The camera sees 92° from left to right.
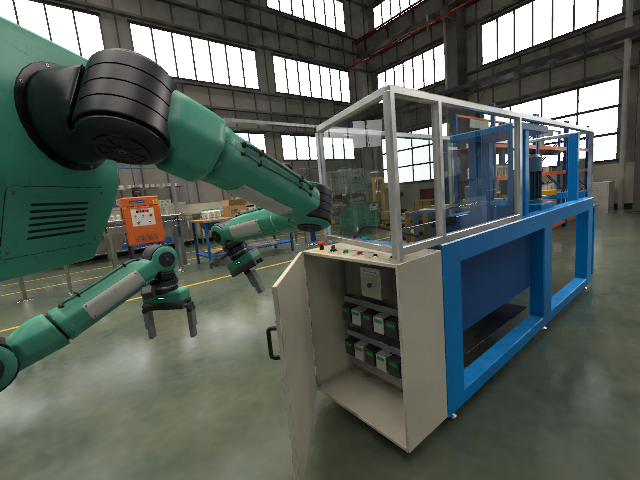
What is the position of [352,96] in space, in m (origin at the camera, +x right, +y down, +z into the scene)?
(1.280, -5.650, 12.241)

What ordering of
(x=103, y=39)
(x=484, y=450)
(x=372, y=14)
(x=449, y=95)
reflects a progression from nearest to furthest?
(x=484, y=450), (x=103, y=39), (x=449, y=95), (x=372, y=14)

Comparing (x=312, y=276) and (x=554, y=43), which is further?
(x=554, y=43)

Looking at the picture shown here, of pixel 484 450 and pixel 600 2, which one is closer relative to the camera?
pixel 484 450

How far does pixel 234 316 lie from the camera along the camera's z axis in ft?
9.463

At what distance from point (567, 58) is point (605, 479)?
1030.9 centimetres

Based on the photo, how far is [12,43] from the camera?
356mm

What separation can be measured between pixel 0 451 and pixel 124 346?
1.026 meters

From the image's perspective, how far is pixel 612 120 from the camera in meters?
7.519

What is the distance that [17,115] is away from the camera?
35.6 centimetres

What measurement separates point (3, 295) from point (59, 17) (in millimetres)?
6185

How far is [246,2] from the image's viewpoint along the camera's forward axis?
9242mm

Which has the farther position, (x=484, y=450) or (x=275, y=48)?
(x=275, y=48)

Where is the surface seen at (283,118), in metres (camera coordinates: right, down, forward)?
(-1.219, -4.057, 10.380)

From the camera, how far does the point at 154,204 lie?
4.702m

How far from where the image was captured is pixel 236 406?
1606 millimetres

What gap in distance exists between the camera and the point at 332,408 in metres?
1.523

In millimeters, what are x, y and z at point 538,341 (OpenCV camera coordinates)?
(1374, 638, 1955)

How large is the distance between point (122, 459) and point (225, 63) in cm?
1008.4

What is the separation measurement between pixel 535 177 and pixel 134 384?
291.9cm

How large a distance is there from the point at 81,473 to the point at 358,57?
13822mm

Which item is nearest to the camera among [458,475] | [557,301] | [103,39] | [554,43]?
[458,475]

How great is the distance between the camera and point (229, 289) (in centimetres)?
380.7
